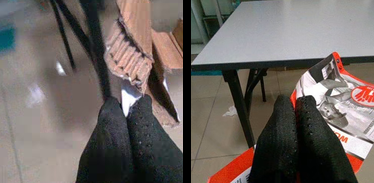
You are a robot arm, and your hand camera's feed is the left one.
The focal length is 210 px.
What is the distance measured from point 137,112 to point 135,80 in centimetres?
2.3

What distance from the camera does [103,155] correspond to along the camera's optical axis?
2.41 inches

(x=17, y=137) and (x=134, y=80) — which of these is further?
(x=17, y=137)

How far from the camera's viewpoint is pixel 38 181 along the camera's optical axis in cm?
78.1

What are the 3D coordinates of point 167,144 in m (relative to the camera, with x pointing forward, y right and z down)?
(0.064, 0.024, 0.017)

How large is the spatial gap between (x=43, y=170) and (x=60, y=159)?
7.5cm

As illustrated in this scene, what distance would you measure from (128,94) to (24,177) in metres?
0.831

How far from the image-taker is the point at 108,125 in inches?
2.71

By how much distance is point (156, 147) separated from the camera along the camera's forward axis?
61mm

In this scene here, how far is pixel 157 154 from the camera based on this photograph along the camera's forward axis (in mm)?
59

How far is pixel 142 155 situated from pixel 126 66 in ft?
0.158

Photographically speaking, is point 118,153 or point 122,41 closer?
point 118,153

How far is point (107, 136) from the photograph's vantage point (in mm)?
66

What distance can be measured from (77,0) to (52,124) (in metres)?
0.693

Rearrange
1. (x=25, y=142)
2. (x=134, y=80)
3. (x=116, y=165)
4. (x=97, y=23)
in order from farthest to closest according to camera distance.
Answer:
(x=25, y=142)
(x=97, y=23)
(x=134, y=80)
(x=116, y=165)

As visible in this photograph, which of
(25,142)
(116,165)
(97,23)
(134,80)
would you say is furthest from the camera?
(25,142)

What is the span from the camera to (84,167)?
0.210 feet

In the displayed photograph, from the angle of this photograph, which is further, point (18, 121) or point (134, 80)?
point (18, 121)

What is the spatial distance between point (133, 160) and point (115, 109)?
2.1cm

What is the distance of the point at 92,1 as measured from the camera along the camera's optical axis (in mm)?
323

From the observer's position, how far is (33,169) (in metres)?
0.816

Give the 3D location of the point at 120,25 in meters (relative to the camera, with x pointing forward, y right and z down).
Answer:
(0.107, 0.015, -0.034)

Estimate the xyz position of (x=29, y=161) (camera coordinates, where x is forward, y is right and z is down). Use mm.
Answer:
(843, -247, 280)
